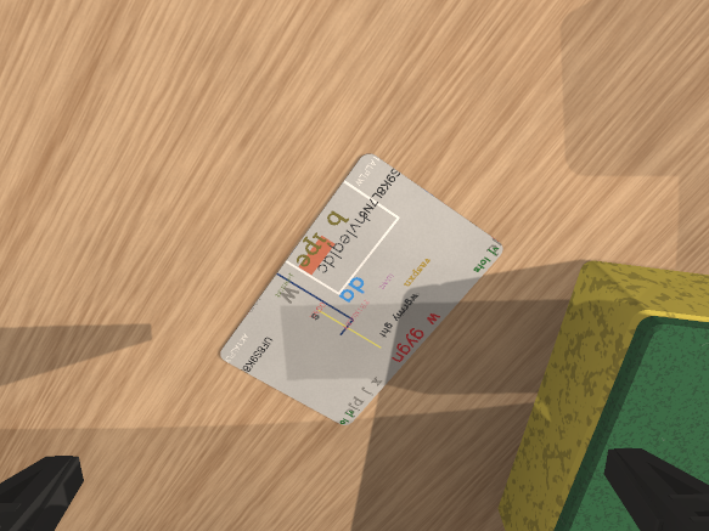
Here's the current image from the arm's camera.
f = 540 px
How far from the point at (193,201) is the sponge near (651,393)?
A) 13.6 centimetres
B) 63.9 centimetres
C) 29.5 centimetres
A

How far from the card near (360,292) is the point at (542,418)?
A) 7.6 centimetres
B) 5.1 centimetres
A

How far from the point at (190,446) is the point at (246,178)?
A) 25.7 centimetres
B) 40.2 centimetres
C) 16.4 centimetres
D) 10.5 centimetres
D

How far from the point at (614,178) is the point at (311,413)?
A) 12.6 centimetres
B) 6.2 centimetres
A

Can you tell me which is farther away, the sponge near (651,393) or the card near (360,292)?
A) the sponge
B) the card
B

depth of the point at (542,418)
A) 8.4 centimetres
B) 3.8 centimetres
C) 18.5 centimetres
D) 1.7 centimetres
C

